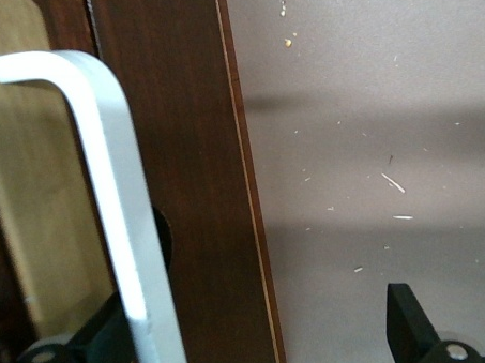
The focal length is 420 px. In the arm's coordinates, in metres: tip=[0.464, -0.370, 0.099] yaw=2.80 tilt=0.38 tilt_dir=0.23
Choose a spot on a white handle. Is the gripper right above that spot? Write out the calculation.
White handle: at (118, 202)
Going straight down, the gripper lands at: (326, 197)
Offset right in the picture ≈ -0.020 m
Offset up in the picture ≈ 0.061 m
Picture right, in the arm's axes = (cos(yaw), sin(yaw)) = (cos(2.80), sin(2.80)) = (-0.942, 0.335)
Picture up, in the arm's axes = (-sin(yaw), cos(yaw)) = (-0.335, -0.942)
Move = offset right * picture right + offset up * picture up = -0.020 * (-0.942, 0.335) + 0.061 * (-0.335, -0.942) = (-0.002, -0.064) m
Target = tip + move = (0.464, -0.370) + (-0.002, -0.064) = (0.462, -0.434) m
Distance to move = sqrt((-0.002)^2 + (-0.064)^2) = 0.064 m
Lined up (within 0.02 m)? 0.064 >= 0.02, so no
